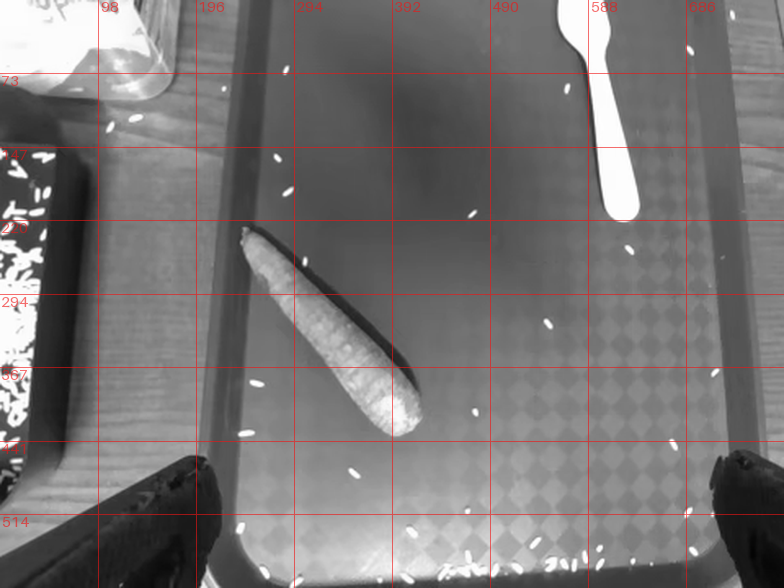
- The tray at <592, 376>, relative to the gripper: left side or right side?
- Right
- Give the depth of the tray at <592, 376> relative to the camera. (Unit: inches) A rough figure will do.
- Around 12 in
